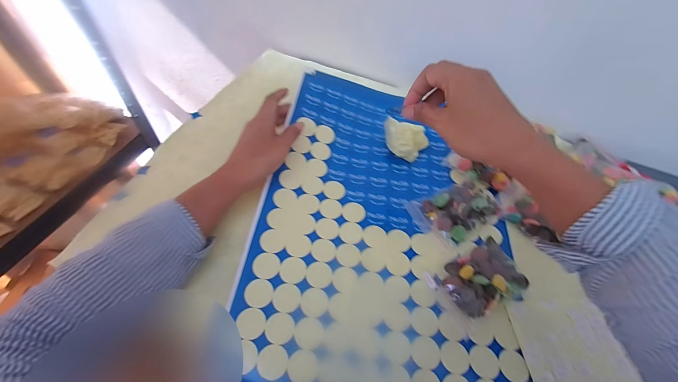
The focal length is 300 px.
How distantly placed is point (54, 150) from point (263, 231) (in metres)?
0.58

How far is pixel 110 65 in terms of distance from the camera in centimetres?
60.3

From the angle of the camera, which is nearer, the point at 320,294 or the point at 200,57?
the point at 320,294

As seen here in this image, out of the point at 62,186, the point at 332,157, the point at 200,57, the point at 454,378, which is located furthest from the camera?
the point at 200,57

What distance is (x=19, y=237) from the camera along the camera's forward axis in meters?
0.55

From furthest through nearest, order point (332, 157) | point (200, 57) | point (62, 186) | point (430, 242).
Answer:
1. point (200, 57)
2. point (62, 186)
3. point (332, 157)
4. point (430, 242)

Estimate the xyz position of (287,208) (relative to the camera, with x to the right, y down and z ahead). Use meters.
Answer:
(-0.066, 0.022, 0.379)

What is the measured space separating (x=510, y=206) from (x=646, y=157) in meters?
0.42

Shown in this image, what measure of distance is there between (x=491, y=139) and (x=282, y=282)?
9.79 inches

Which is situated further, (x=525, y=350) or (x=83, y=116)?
(x=83, y=116)

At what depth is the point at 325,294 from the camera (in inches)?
12.79

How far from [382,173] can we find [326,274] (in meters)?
0.17

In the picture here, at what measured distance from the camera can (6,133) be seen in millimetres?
571

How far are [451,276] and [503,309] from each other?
0.06 meters

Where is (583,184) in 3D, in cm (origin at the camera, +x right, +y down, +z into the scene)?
(17.5, -0.5, 21.4)

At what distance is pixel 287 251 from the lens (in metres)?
0.35

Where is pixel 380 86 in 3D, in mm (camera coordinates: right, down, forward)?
(81, -201, 575)

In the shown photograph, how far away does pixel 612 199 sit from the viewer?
0.679ft

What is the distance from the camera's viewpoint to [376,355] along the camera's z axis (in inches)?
11.75

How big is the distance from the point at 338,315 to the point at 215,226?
6.84 inches

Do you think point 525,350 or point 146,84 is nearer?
point 525,350

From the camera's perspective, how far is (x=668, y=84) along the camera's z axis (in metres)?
0.55

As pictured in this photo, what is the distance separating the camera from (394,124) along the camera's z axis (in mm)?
436
